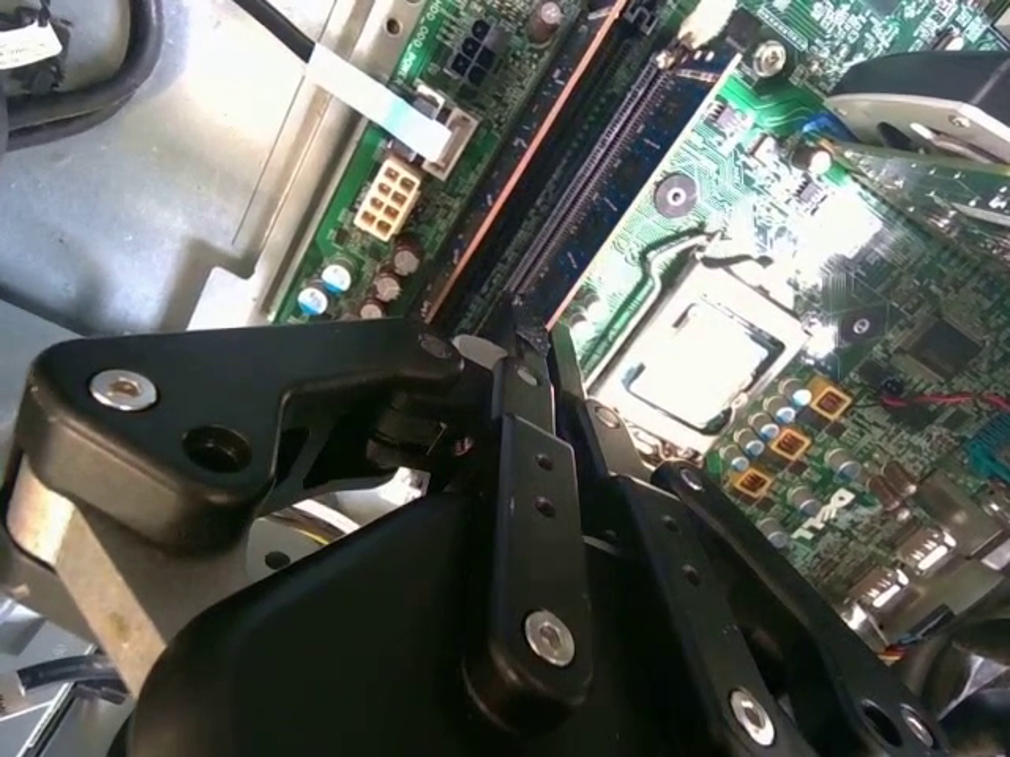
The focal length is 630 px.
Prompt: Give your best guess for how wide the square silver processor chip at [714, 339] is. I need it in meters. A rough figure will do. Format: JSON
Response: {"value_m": 0.05}

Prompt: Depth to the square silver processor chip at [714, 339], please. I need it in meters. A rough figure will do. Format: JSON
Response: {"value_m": 0.19}

